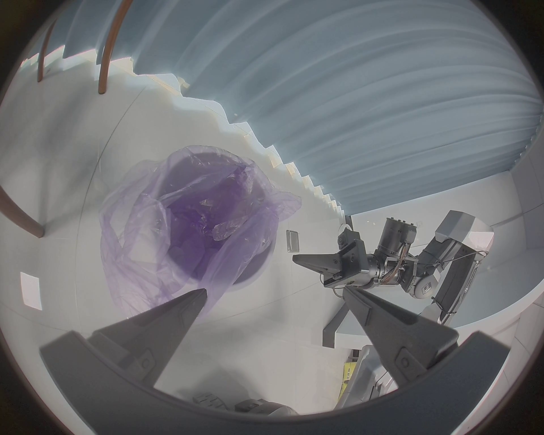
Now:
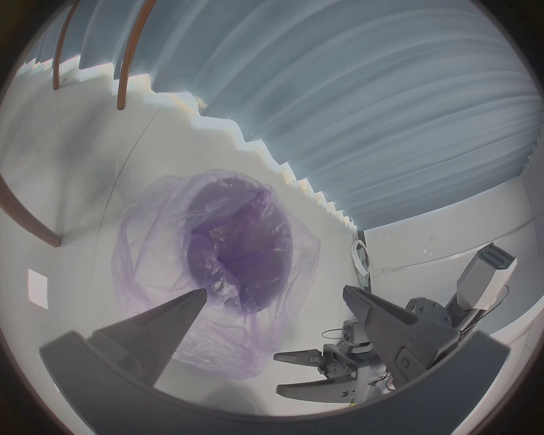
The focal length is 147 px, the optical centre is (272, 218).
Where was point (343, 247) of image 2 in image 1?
[330, 231]
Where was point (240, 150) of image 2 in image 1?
[224, 131]
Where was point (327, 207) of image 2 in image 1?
[315, 191]
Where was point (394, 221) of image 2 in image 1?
[381, 206]
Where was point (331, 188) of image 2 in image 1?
[318, 171]
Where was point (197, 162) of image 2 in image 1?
[179, 143]
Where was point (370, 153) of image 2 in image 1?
[357, 137]
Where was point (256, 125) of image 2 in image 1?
[240, 106]
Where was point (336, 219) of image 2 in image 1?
[323, 203]
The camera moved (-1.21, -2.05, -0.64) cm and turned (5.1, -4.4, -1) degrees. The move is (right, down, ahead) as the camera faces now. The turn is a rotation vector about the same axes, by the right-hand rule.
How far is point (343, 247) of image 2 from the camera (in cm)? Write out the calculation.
Same point in image 1: (330, 231)
Lens distortion: small
Corrected for the turn = (330, 231) rotated by (-5.1, 4.4, 1) degrees = (344, 246)
Parallax in x = 344 − 343 = 1 px, too small to triangulate
Depth by eye ≈ 125.5 cm
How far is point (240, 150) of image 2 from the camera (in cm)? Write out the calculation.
Same point in image 1: (224, 131)
Lens distortion: too large to triangulate
Depth by eye ≈ 61.3 cm
